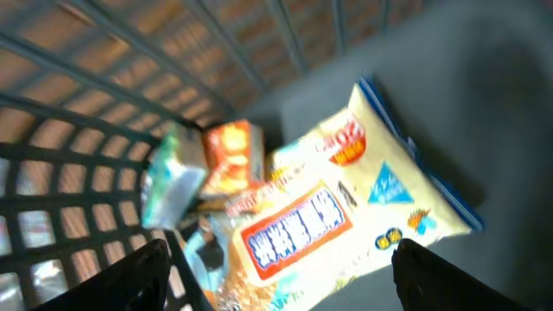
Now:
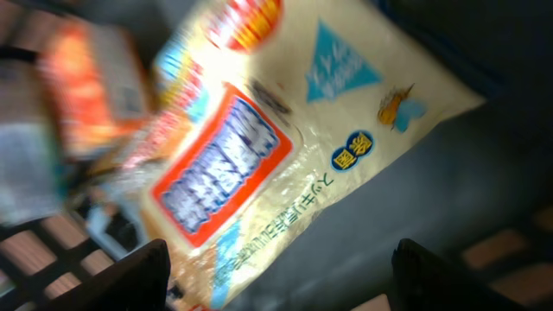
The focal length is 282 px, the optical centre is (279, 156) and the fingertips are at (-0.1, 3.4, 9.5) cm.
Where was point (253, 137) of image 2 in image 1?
[327, 214]
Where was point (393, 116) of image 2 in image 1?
[417, 224]
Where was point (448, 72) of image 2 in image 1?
[451, 208]
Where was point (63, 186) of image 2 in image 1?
[184, 211]
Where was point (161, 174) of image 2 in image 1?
[252, 222]
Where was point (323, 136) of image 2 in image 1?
[373, 225]
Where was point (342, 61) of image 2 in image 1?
[393, 185]
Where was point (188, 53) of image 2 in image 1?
[300, 155]
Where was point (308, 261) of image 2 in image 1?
out of view
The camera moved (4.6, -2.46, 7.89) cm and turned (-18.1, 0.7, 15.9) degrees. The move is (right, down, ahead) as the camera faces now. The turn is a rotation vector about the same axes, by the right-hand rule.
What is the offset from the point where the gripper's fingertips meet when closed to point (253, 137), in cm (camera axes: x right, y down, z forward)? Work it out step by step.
In image 1: (327, 214)
Lens distortion: small
With the camera's turn undone = (327, 214) rotated by (18.1, -0.7, -15.9) degrees = (325, 110)
Disparity in x = 325 - 253 = 72 px
Pixels from centre = 325 - 279 = 46 px
Depth = (focal length · move right - pixels from centre · move ahead) / disparity = (282 · 4.6 - 46 · 7.89) / 72 = (1297.2 - 362.94) / 72 = 934.26 / 72 = 13.0 cm
Right of the camera = (x - centre x) · depth / focal length = (253 - 279) · 13.0 / 282 = -1.2 cm
Down from the camera = (y - centre y) · depth / focal length = (137 - 156) · 13.0 / 282 = -0.9 cm
From the fingertips = (right, down, depth) - fingertips = (-1.2, -0.9, 13.0) - (-0.1, 3.4, 9.5) = (-1.1, -4.3, 3.5) cm
Between the fingers? no
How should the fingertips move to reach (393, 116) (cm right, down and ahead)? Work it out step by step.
In image 1: (417, 224)
Lens distortion: small, but the parallax is too slight for a reliable depth
Estimated depth ≈ 11.4 cm
Right of the camera = (x - centre x) · depth / focal length = (393 - 279) · 11.4 / 282 = 4.6 cm
Down from the camera = (y - centre y) · depth / focal length = (116 - 156) · 11.4 / 282 = -1.6 cm
From the fingertips = (right, down, depth) - fingertips = (4.6, -1.6, 11.4) - (-0.1, 3.4, 9.5) = (4.7, -5.0, 1.9) cm
Between the fingers? no
